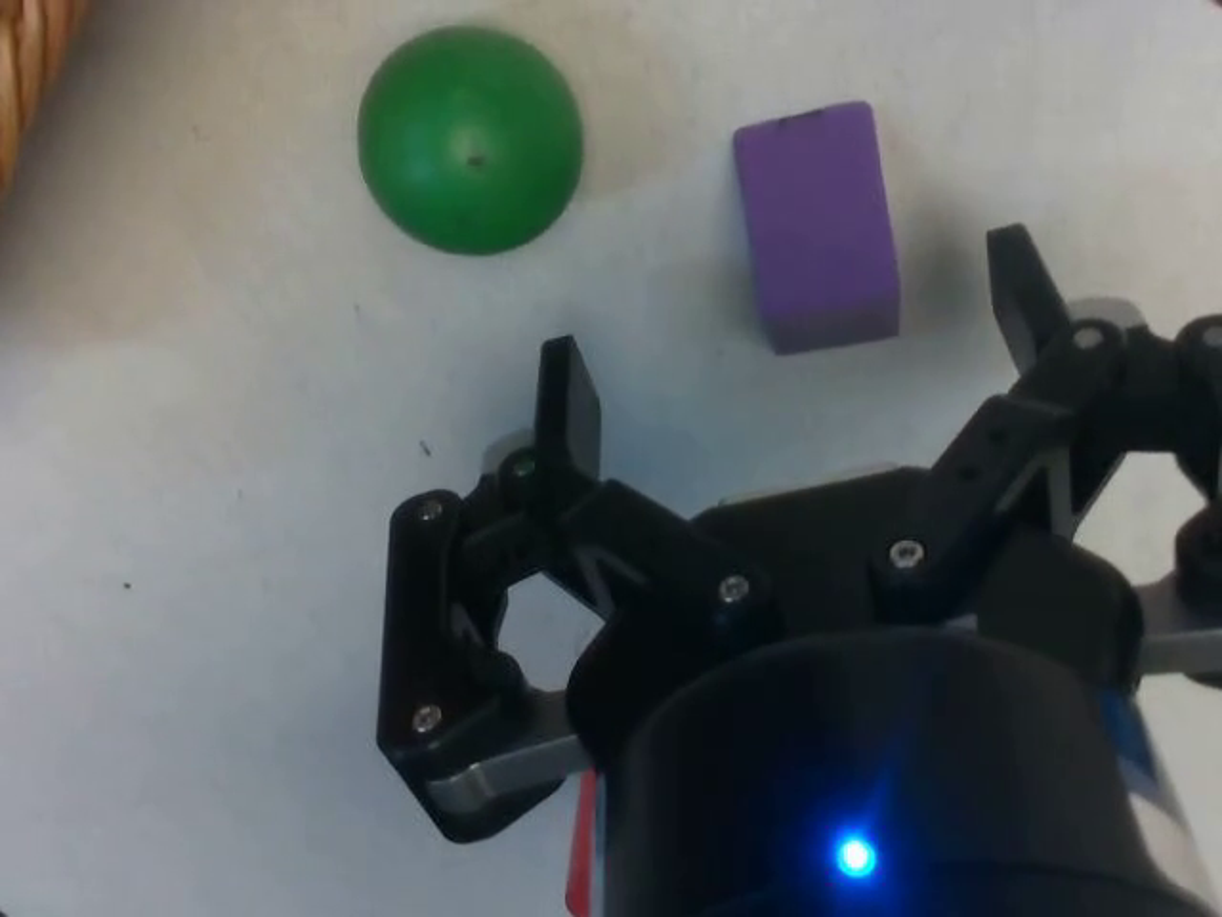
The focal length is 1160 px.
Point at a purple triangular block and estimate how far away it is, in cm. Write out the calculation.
Pixel: (820, 228)
Endpoints: (799, 114), (837, 346)
Span in the image = √((837 - 799)² + (346 - 114)²) = 235 px
Real span ≈ 5.2 cm
Depth = focal length × real span / span in the image = 1160 × 5.2 / 235 = 25.7 cm
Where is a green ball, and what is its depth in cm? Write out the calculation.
Pixel: (472, 140)
Endpoints: (358, 140), (581, 140)
Span in the image = 581 - 358 = 223 px
Real span ≈ 4.3 cm
Depth = focal length × real span / span in the image = 1160 × 4.3 / 223 = 22.4 cm
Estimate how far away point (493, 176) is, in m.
0.22
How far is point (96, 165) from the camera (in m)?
0.27
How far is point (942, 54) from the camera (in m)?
0.23
